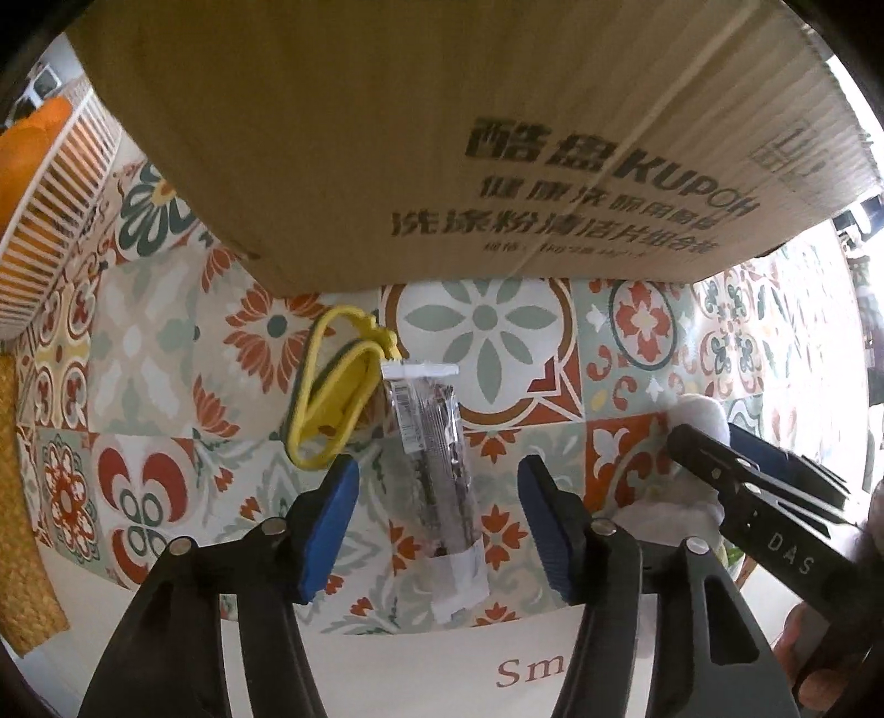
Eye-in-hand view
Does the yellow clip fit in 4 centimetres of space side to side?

Yep.

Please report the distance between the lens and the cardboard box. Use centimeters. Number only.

5.2

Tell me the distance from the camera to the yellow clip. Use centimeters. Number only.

11.8

